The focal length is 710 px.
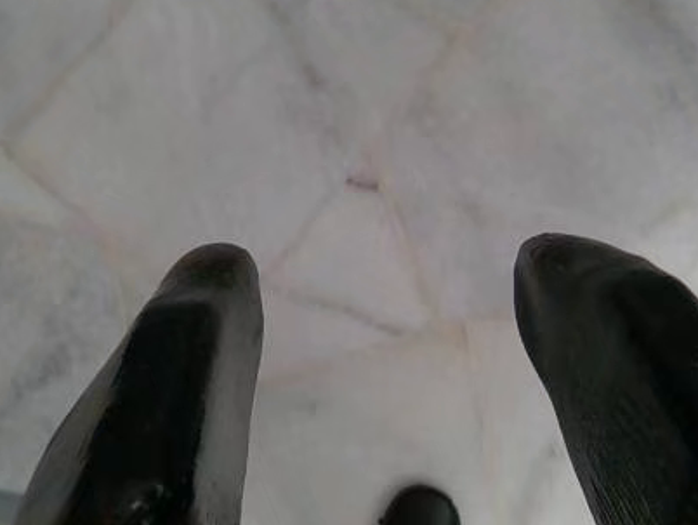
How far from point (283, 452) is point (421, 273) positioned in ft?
0.688

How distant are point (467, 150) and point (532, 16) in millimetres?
161

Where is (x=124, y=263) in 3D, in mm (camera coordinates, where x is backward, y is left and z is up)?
(-694, 226, -1)

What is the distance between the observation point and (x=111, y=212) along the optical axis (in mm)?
704

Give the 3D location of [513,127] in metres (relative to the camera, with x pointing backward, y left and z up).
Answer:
(-0.697, -0.163, 0.134)

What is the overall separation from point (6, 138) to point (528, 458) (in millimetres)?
621

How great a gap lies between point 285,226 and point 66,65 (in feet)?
1.040

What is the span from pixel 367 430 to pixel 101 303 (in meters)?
0.287

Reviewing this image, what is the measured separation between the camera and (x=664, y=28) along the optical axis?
713 millimetres

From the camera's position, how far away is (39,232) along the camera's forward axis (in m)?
0.706

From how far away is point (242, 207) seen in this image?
69.7 cm

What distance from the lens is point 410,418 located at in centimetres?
65.5

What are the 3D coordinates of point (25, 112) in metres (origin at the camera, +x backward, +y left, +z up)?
(-0.741, 0.355, 0.164)

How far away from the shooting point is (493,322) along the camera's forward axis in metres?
0.666

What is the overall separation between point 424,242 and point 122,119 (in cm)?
34.3

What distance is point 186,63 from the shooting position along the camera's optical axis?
2.406ft

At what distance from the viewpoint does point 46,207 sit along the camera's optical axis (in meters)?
0.711

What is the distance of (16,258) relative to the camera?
27.64 inches
